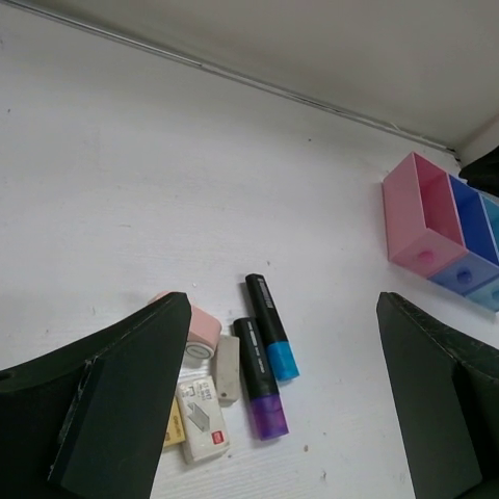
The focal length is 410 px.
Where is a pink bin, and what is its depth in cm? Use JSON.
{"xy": [423, 229], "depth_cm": 51.0}
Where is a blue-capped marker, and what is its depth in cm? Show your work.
Pixel: (272, 335)
Opposite edges: (252, 275), (288, 380)
Apparent size = √((288 - 252)² + (380 - 275)²) = 111 px
True size ≈ 10.5 cm
Distance from the camera = focal length · true size / apparent size = 410 · 10.5 / 111 = 38.8 cm
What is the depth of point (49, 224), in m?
0.325
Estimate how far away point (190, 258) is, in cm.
38.2
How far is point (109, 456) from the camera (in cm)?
8.7
